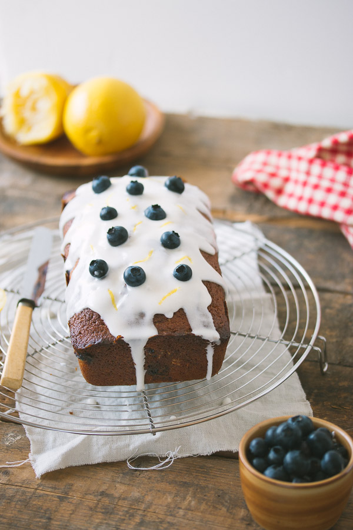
**Question:** Tell me how long the pile of blueberry is, end to end. In cm, please.
**Answer:** Estimated 6.0 cm.

**Question:** What distance is the whole lemon seen at x=103, y=116 from the camera at? In cm, please.
**Answer:** 74.7 cm.

**Question:** Say the depth of the lemon blueberry loaf cake seen at x=143, y=281. In cm, please.
**Answer:** Roughly 52.1 cm.

**Question:** 25 cm of clearance, enough for the lemon blueberry loaf cake seen at x=143, y=281? Answer yes or no.
**Answer:** Yes

